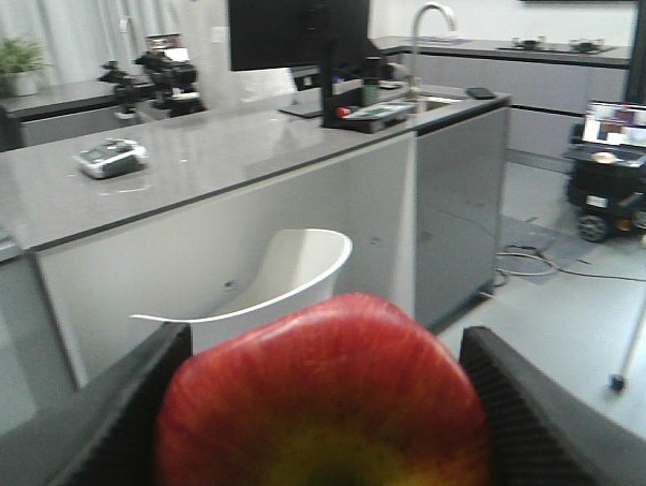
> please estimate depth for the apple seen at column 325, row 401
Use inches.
3.7
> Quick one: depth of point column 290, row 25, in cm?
178.6
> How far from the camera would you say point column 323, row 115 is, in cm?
176.5
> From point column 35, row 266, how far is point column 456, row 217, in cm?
149.3
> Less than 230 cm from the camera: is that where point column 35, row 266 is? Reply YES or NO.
YES
